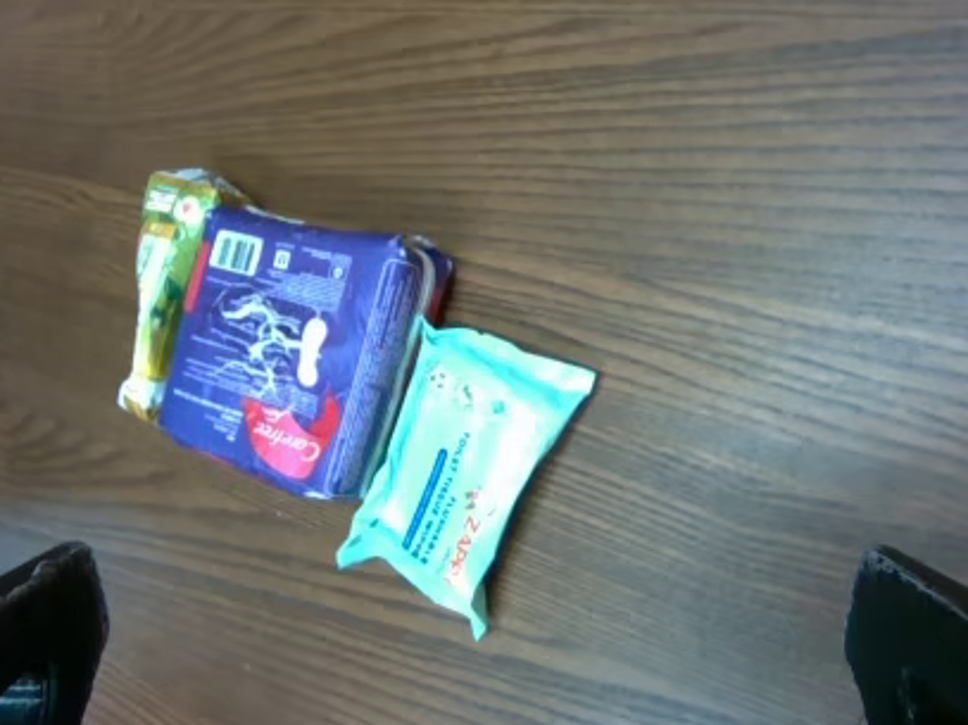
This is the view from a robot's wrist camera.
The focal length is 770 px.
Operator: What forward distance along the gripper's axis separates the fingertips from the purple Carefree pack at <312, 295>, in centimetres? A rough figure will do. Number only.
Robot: 25
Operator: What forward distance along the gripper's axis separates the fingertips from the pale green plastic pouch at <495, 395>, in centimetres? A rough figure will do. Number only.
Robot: 22
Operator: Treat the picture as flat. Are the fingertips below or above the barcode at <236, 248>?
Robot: below
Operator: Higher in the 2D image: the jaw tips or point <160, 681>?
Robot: the jaw tips
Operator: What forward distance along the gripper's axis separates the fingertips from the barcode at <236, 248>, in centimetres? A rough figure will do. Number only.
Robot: 29
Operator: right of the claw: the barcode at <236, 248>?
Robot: no
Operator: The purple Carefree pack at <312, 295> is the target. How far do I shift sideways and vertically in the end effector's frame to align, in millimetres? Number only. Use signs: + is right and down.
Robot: [-74, 72]
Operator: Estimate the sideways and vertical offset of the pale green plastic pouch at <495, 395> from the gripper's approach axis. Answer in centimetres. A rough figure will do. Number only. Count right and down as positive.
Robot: [1, 11]
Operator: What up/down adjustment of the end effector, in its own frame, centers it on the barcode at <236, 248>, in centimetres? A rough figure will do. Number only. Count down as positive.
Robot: 6
